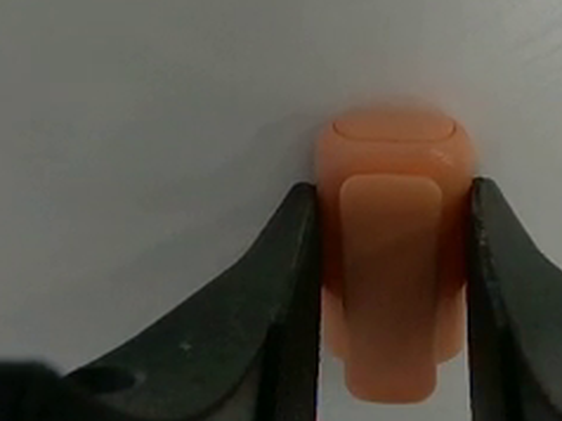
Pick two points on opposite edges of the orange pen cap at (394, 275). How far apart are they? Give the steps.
Physical span ≈ 4.6 cm
Edges: (394, 105), (394, 403)
Span in pixels = 403 - 105 = 298 px
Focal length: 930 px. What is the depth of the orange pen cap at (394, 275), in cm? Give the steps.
Distance from the camera = focal length * physical span / span in pixels = 930 * 4.6 / 298 = 14.4 cm
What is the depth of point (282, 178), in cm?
15.0
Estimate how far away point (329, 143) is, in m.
0.138
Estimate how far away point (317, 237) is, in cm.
12.8
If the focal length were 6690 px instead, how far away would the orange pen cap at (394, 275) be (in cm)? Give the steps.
Distance from the camera = focal length * physical span / span in pixels = 6690 * 4.6 / 298 = 103.3 cm
